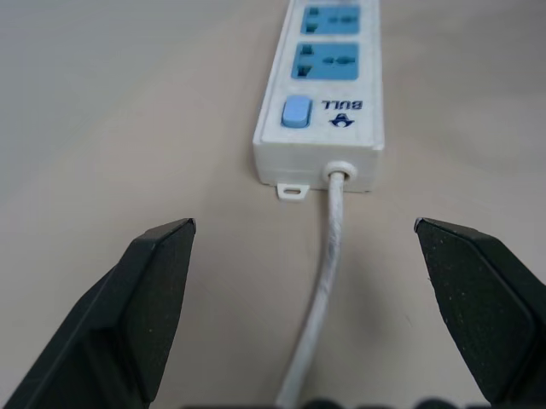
Prompt: What's the z-distance of the spot at pixel x=443, y=16 from the camera in cm? Answer in a sentence.
Response: Its depth is about 24.4 centimetres.

Prompt: What's the z-distance of the spot at pixel x=307, y=147 from the camera in cm? Answer in a sentence.
Response: Its depth is about 14.9 centimetres.

Prompt: What's the z-distance of the spot at pixel x=354, y=245 from the camera in cm? Answer in a sentence.
Response: Its depth is about 15.1 centimetres.

Prompt: What's the z-distance of the spot at pixel x=258, y=180 from the camera in cm? Answer in a sentence.
Response: Its depth is about 17.8 centimetres.

Prompt: What's the z-distance of the spot at pixel x=245, y=395 from the camera in cm? Answer in a sentence.
Response: Its depth is about 12.1 centimetres.

Prompt: What's the z-distance of the spot at pixel x=129, y=298 from the camera in cm? Answer in a sentence.
Response: Its depth is about 6.2 centimetres.

Prompt: Depth estimate for the spot at pixel x=160, y=368, please. Use cm. Answer in a sentence.
Response: The depth is 7.5 centimetres.

